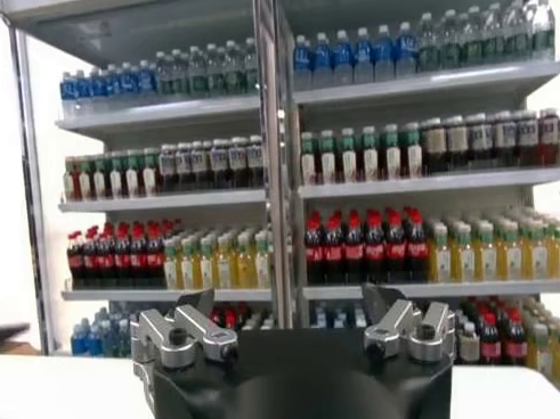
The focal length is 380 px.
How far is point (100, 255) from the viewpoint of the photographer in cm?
147.8

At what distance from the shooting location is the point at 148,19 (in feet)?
4.86

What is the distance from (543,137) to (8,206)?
2.69 m

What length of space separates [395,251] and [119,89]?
1213 mm

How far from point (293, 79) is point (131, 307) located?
1.20 meters

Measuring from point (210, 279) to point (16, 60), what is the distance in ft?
5.36

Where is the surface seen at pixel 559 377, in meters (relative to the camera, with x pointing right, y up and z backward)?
(0.888, -0.534, -1.181)

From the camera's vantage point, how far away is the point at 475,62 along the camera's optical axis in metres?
1.27

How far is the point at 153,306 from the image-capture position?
1.75 meters

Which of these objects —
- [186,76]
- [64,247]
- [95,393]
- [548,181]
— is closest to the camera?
[95,393]

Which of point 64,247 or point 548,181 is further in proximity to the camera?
point 64,247

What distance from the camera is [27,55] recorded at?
2.20 meters

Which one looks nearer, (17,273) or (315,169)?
(315,169)

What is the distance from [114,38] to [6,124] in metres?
1.10

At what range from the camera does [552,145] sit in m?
1.20

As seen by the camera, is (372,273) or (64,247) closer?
(372,273)

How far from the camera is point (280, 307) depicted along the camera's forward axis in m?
1.25

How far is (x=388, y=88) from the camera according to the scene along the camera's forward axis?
1.29 m

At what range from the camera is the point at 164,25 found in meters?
1.53

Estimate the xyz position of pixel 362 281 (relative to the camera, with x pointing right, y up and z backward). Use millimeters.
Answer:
(287, -254, -1318)

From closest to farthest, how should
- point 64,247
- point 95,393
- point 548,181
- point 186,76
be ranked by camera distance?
1. point 95,393
2. point 548,181
3. point 186,76
4. point 64,247

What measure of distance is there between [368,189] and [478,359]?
66.8 centimetres

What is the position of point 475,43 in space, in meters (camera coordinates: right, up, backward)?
(0.642, 0.546, -1.245)
